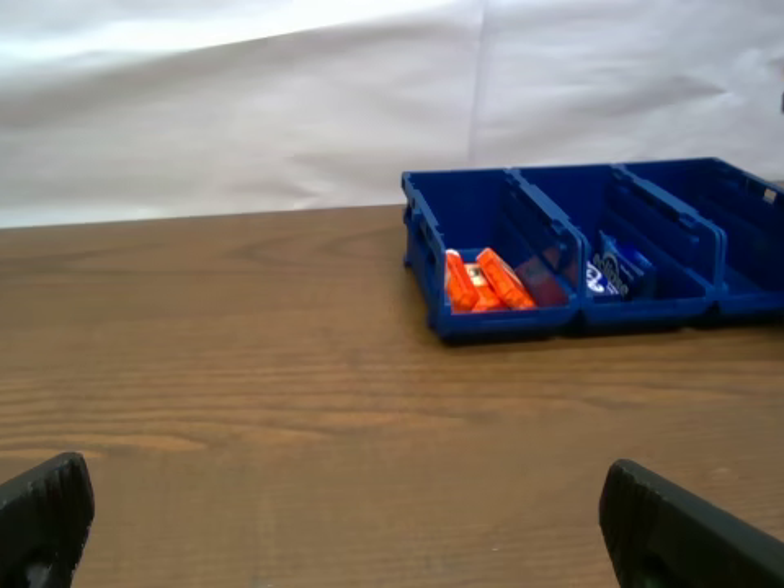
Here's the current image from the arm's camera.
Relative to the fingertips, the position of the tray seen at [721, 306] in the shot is higher.
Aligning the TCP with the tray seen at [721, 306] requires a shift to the right.
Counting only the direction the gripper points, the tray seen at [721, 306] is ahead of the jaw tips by 279 millimetres.
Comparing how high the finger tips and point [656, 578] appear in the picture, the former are higher.
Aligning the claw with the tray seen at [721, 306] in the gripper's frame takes 258 millimetres right and 100 millimetres down.
